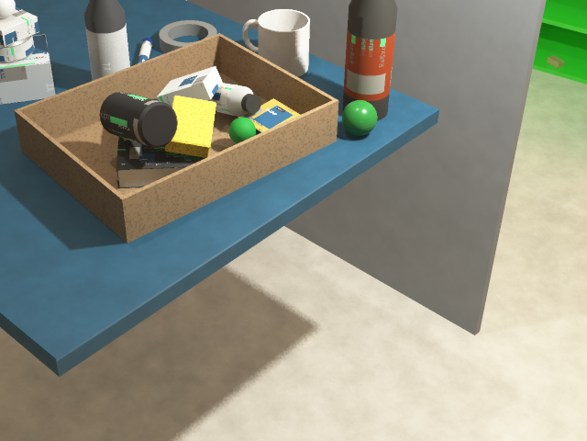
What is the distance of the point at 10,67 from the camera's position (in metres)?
1.527

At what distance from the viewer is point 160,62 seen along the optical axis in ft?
5.091

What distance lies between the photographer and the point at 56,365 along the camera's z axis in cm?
110.7

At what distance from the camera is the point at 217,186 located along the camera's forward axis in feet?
4.428

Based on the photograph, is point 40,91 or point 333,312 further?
point 333,312

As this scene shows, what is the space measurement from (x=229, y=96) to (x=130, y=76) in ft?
0.581

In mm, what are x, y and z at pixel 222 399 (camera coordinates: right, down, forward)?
(-155, 388, 2015)

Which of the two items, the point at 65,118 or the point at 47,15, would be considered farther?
the point at 47,15

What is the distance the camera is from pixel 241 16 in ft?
7.319

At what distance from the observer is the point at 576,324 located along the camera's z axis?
7.296ft

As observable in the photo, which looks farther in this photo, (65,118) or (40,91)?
(40,91)

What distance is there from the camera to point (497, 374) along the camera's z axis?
2092 millimetres

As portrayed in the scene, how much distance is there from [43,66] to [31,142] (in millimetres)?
198

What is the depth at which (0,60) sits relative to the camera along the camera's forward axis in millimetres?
1529

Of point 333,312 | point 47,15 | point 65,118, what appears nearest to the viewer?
point 65,118

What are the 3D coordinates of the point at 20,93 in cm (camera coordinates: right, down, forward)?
(-46.3, -21.6, 156.0)

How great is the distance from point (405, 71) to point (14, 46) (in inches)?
32.50

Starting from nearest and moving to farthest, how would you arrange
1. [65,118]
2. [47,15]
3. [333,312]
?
[65,118] < [47,15] < [333,312]

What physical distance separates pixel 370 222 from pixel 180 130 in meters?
0.973

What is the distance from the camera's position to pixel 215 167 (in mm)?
1327

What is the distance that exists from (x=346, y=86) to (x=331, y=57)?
0.585m

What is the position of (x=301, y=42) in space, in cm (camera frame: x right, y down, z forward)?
(1.4, -30.9, 161.6)

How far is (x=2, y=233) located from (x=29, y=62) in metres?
0.382
